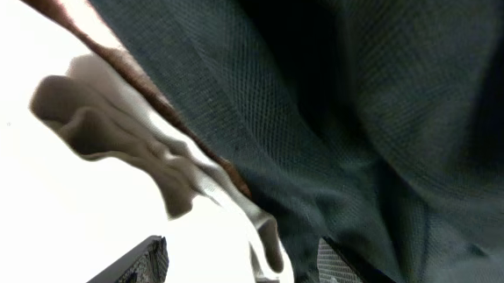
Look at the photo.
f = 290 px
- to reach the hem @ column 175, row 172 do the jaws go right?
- no
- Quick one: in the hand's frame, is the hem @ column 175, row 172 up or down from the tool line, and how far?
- 2.1 cm up
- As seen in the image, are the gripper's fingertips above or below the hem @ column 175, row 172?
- below
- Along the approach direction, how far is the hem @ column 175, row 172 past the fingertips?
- 1.5 cm
